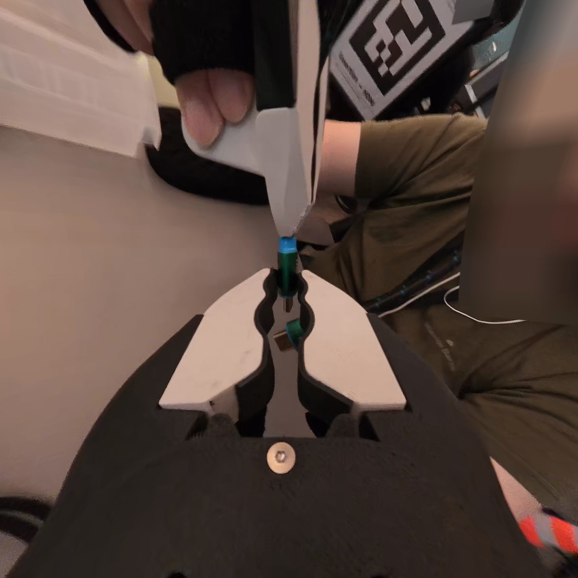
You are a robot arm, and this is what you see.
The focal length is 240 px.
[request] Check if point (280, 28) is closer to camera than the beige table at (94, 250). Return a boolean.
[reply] true
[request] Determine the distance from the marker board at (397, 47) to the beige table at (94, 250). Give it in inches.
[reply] I get 29.9 in.
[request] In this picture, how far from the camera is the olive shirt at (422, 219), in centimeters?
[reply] Roughly 35.8 cm.
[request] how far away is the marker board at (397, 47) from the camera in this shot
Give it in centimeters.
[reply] Looks like 56.2 cm.
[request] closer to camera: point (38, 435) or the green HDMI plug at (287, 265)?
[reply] Should be the green HDMI plug at (287, 265).
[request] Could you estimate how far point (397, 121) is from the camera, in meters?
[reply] About 0.343 m.
